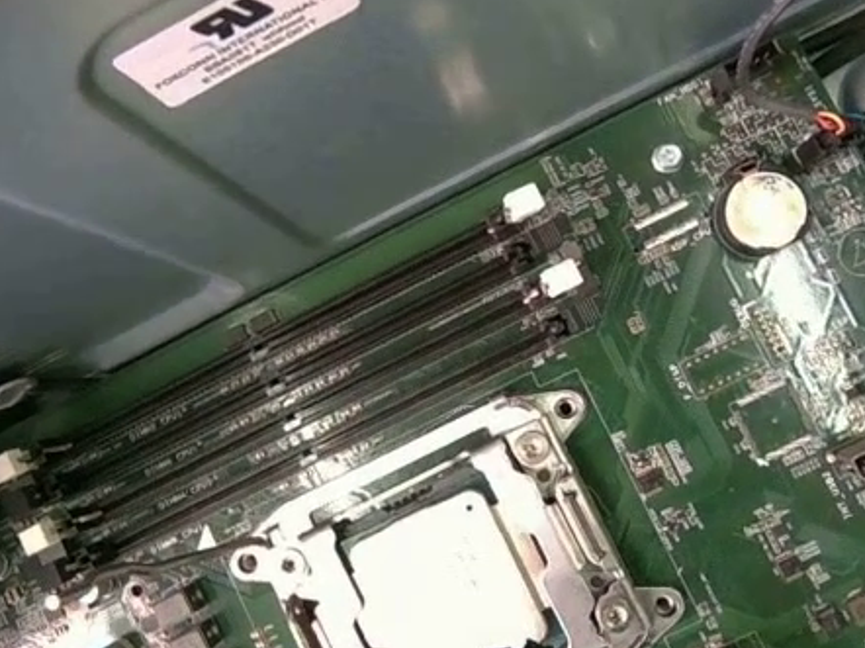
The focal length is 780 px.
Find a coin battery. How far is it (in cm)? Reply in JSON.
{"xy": [760, 210], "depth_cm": 19.3}
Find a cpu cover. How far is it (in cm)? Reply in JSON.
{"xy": [588, 545], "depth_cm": 19.2}
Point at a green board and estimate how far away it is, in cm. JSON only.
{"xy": [772, 384], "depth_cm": 19.6}
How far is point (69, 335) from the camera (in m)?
0.184
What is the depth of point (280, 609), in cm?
20.5
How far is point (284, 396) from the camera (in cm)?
20.6
